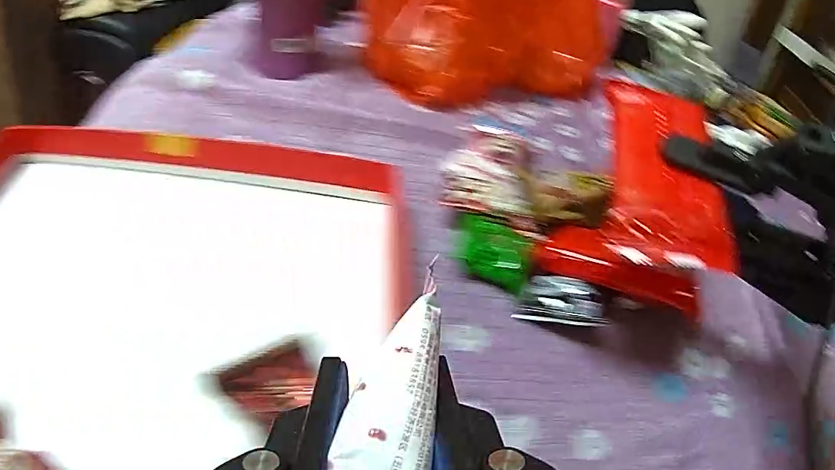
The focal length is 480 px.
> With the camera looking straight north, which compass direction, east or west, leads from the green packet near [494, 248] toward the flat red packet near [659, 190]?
east
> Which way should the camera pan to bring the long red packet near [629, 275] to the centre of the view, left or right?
right
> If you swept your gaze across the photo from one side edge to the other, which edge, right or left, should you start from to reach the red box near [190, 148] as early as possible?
left
